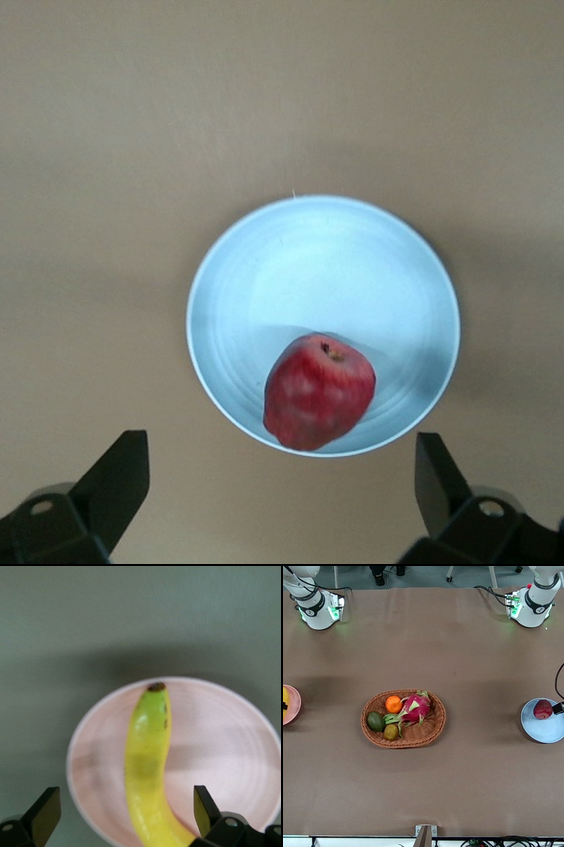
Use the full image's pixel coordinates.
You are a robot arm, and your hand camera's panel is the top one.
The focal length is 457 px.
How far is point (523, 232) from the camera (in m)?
0.332
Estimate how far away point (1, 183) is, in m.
0.357
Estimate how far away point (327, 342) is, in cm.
34.4
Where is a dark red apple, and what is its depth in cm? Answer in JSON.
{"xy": [320, 391], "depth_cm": 31.0}
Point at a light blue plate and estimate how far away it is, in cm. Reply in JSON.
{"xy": [320, 270], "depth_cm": 34.3}
